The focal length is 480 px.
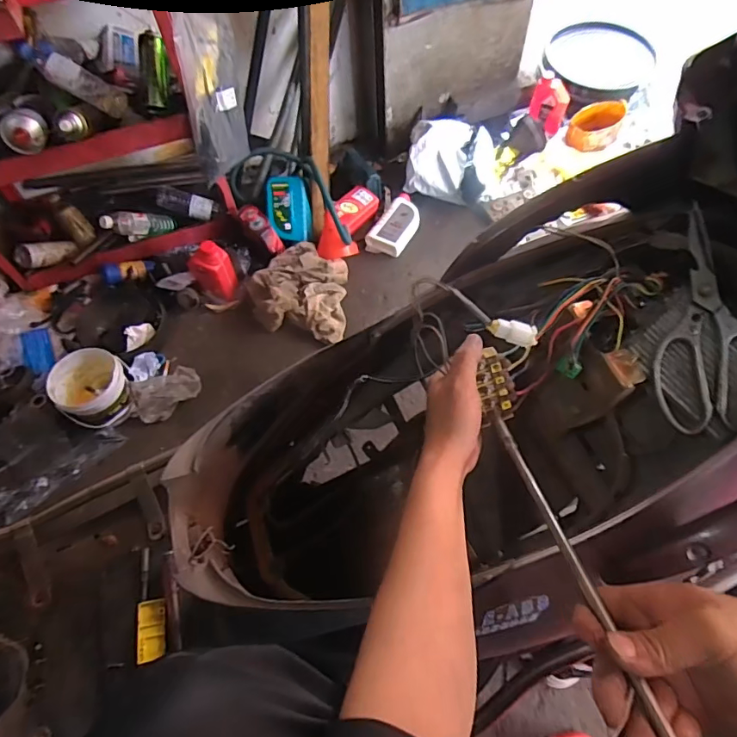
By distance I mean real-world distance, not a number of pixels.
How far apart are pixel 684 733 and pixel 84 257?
60.50 inches

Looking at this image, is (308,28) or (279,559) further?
(308,28)

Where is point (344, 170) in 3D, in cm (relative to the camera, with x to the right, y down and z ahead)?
(-8.1, -67.2, 164.3)

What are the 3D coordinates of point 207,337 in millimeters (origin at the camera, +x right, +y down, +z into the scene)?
(-452, -86, 1359)

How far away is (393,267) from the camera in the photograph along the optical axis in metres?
1.48

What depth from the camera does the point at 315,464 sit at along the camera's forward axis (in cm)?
115.5

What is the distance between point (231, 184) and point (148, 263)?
0.33 meters

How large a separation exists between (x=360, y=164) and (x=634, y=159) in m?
1.19

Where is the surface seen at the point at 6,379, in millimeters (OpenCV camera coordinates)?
(-904, 27, 1205)

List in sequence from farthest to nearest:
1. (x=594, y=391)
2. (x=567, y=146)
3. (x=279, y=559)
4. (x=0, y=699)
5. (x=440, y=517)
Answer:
(x=567, y=146) → (x=0, y=699) → (x=279, y=559) → (x=594, y=391) → (x=440, y=517)

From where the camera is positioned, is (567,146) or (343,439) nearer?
(343,439)

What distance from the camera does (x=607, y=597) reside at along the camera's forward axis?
0.32 metres

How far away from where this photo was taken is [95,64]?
3.870 feet

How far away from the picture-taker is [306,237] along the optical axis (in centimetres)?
145.2

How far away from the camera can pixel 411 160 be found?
5.098 ft

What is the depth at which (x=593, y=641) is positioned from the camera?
0.30 meters

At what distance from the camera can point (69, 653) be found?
0.71 meters

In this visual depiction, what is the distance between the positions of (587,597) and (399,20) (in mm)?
1560

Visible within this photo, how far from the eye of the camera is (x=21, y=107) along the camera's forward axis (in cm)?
110.2

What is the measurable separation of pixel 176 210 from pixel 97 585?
3.438 feet

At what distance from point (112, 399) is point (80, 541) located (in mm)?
430

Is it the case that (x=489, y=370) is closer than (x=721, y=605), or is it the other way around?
(x=721, y=605)

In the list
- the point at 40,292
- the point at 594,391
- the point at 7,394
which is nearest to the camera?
the point at 594,391
